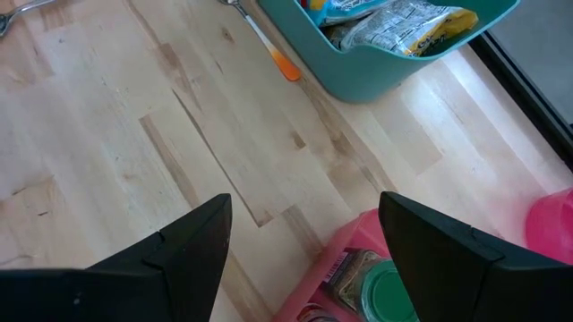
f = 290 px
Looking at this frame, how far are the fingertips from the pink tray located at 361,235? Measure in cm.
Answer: It measures 14.3cm.
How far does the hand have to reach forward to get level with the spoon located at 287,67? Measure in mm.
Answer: Roughly 247mm.
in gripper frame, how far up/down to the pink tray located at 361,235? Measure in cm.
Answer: You'd move 8.5cm down.
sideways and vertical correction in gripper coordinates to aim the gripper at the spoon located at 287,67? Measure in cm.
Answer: It's 0.8cm left and 3.7cm up in the gripper's frame.
